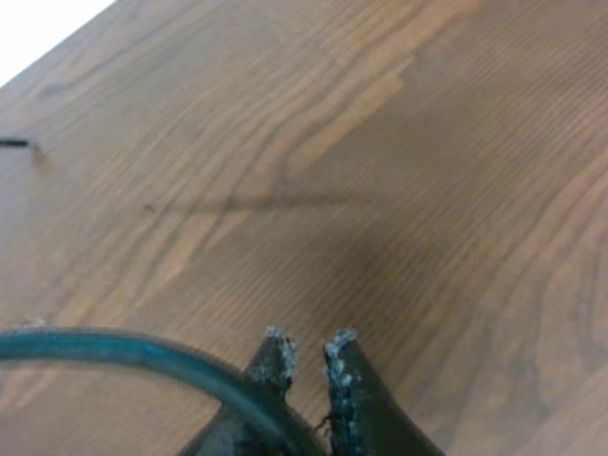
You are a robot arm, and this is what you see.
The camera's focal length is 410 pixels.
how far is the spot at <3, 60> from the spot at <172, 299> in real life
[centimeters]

36.5 cm

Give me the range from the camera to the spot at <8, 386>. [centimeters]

25.5 cm

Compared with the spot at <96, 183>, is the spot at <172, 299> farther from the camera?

no

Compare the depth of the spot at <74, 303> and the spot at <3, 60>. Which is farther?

the spot at <3, 60>

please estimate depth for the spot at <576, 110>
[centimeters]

23.3 cm

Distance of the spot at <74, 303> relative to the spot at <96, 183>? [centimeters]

9.9 cm

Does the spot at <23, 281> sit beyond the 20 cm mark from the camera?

yes

